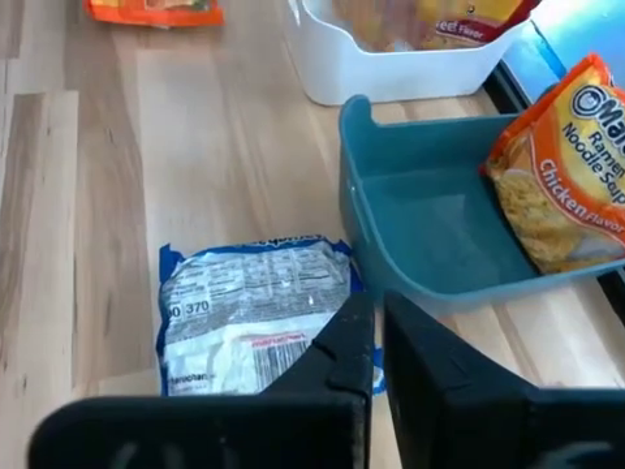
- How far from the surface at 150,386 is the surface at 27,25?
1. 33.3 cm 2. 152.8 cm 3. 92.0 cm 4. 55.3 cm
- 1
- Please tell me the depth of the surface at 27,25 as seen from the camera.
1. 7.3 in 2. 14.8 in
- 2
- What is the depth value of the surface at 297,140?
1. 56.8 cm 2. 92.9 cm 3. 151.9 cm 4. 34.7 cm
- 4
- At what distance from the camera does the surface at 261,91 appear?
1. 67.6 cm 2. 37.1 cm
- 2
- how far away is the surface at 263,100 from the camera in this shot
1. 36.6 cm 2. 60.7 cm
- 1
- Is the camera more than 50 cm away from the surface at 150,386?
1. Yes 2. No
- 2
